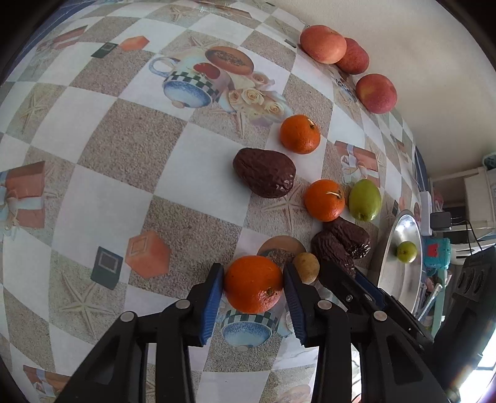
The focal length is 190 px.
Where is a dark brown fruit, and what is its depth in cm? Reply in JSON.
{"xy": [269, 172], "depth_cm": 11.8}
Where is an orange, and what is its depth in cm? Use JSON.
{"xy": [252, 280], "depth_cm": 10.1}
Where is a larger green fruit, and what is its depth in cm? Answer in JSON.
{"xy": [364, 203], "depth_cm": 16.3}
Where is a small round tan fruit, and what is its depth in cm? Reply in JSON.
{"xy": [307, 265], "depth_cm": 13.3}
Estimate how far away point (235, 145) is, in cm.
13.7
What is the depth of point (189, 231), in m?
0.12
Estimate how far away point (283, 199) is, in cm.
15.2
